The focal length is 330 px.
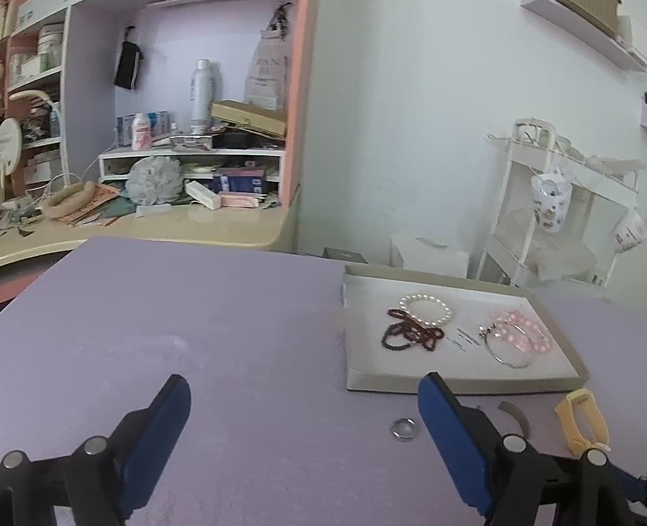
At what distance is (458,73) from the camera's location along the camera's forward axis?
750 mm

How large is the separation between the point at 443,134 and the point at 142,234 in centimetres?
80.4

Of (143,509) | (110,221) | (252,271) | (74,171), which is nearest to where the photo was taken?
(143,509)

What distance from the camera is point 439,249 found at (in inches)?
37.53

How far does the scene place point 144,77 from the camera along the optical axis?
2.440 feet

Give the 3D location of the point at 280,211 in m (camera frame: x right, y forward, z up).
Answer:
(-0.091, 0.683, 0.111)

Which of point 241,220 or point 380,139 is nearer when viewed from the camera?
point 241,220

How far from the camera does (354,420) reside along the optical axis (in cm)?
24.4

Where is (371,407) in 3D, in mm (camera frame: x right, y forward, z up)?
(42, 257, -122)

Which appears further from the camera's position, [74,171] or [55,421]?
[74,171]

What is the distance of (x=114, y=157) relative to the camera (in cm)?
67.2

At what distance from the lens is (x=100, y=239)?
475mm

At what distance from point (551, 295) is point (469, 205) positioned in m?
0.496

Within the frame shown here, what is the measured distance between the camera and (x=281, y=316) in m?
0.354

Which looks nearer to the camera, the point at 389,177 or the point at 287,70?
the point at 287,70

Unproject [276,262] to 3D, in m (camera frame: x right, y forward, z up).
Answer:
(-0.067, 0.463, 0.001)

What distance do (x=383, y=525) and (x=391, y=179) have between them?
0.870 m

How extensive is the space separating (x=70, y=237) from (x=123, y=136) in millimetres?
357

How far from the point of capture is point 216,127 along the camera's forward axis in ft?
2.247

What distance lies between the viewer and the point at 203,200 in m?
0.662

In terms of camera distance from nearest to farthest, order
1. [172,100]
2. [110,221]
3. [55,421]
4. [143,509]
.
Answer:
[143,509] < [55,421] < [110,221] < [172,100]

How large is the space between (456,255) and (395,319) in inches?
26.40
